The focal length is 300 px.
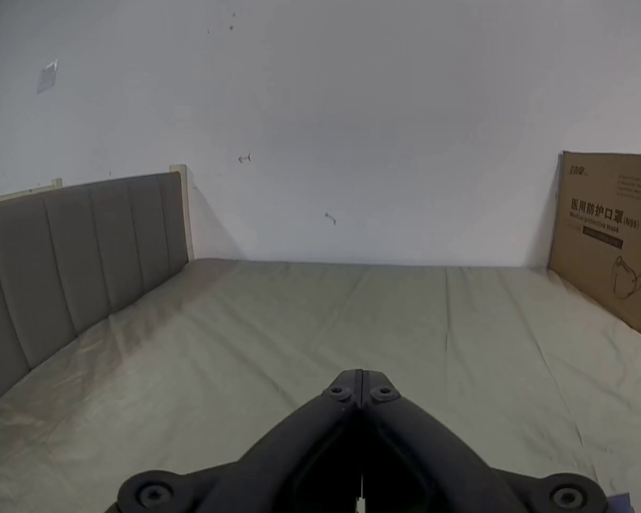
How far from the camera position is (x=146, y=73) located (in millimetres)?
1030

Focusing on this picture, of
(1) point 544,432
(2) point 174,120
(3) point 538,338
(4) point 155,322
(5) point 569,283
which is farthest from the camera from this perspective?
(2) point 174,120

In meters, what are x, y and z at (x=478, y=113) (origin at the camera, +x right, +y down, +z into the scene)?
(0.569, -0.529, 0.913)

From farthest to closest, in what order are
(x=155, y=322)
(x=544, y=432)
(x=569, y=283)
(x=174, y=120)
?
(x=174, y=120)
(x=569, y=283)
(x=155, y=322)
(x=544, y=432)

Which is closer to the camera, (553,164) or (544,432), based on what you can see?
(544,432)

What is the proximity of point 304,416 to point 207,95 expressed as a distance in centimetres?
125.0

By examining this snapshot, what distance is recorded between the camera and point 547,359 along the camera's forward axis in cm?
48.0

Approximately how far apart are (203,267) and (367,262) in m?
0.628

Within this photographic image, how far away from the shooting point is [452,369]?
50.6 centimetres

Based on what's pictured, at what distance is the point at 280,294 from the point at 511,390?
2.084 feet

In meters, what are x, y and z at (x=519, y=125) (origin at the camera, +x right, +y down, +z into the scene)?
(0.743, -0.499, 0.897)

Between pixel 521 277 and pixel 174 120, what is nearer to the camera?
pixel 521 277

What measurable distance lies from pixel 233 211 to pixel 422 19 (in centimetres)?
103.6

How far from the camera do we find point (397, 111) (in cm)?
96.0

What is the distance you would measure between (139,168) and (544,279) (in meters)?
1.715

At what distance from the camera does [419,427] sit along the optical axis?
7.0 cm

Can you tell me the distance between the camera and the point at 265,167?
1088mm

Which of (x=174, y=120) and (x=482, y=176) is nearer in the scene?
(x=482, y=176)

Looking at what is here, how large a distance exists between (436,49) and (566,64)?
590 mm

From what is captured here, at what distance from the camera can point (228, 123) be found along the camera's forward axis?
3.461 ft

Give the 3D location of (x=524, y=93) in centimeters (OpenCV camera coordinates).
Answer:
(76.4, -63.1, 85.2)

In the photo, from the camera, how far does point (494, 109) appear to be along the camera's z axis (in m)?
0.897

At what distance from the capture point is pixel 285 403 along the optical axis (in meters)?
0.454
